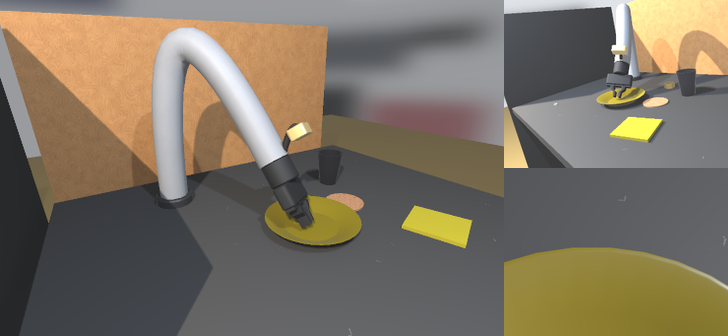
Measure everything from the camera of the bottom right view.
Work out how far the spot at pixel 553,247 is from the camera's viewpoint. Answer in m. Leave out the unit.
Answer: 0.226
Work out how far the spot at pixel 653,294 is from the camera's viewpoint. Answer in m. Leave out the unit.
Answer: 0.196
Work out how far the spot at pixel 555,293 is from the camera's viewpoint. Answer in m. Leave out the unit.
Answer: 0.191
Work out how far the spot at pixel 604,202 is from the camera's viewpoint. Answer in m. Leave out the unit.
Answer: 0.250
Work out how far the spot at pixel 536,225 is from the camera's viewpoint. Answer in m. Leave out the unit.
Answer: 0.233
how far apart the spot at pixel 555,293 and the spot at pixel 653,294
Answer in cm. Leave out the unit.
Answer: 4.5
